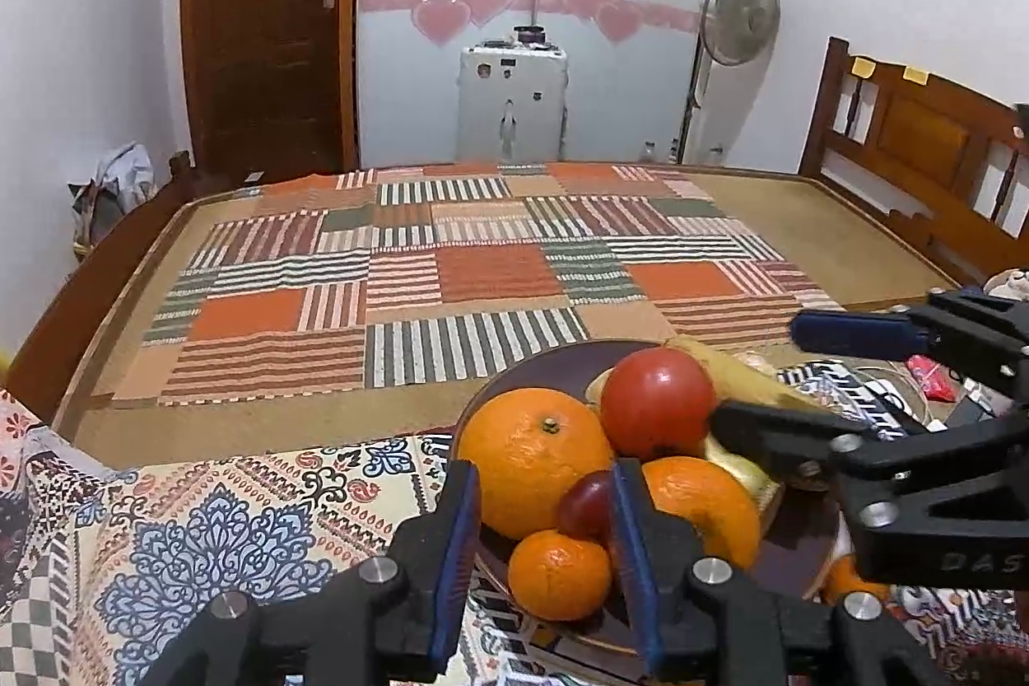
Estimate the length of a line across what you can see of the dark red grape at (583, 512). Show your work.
Actual size ~ 2.3 cm
Edge pixels: (581, 539), (588, 474)
Apparent size = sqrt((588 - 581)**2 + (539 - 474)**2) = 65 px
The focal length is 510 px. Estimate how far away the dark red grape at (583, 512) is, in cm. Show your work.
Depth = focal length * actual size / apparent size = 510 * 2.3 / 65 = 18.0 cm
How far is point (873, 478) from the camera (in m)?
0.102
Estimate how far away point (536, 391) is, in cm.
21.3
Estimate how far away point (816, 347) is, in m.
0.188
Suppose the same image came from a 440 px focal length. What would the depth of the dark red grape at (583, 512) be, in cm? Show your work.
Depth = focal length * actual size / apparent size = 440 * 2.3 / 65 = 15.6 cm
